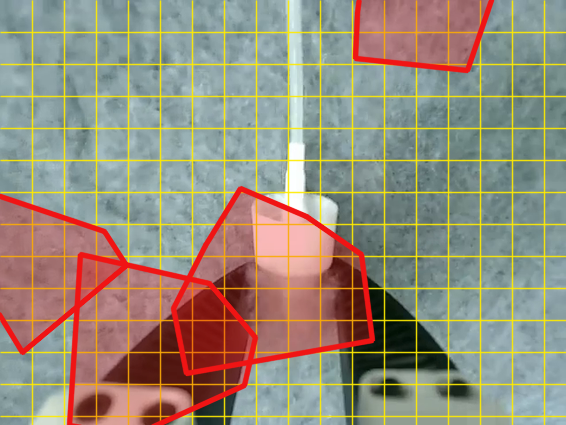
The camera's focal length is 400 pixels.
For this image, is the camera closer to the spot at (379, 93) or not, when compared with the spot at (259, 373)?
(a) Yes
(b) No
(a)
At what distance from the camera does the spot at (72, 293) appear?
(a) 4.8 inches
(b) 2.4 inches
(a)
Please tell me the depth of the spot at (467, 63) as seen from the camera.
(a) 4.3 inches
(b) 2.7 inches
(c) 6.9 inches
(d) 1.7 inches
(a)
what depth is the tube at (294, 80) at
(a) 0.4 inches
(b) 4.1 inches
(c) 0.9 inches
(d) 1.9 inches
(b)
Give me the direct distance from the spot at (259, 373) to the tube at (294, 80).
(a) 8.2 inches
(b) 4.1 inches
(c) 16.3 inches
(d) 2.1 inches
(b)
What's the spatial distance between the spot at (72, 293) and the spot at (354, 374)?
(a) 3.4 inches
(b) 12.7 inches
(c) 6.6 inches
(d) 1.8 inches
(a)
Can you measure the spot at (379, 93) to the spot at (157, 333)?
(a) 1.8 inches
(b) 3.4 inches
(b)
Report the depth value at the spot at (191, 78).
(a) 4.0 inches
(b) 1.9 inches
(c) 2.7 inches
(a)
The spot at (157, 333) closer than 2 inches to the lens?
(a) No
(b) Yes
(a)
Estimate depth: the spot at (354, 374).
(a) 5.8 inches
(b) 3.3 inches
(b)
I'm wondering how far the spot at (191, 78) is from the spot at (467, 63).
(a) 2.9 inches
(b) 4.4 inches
(a)
